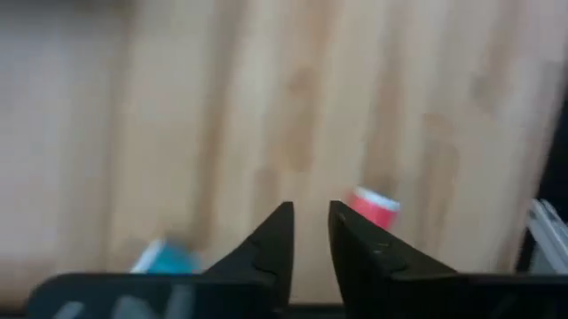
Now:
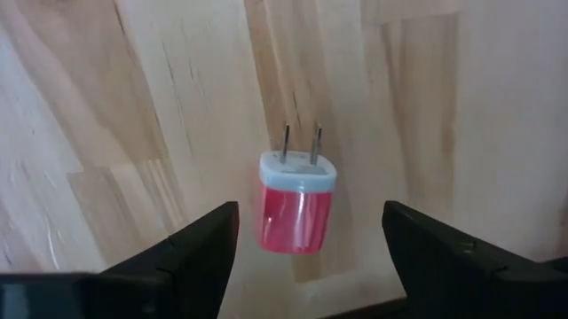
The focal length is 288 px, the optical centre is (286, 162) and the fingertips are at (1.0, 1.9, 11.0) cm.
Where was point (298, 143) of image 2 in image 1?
[372, 185]
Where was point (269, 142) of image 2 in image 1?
[360, 180]
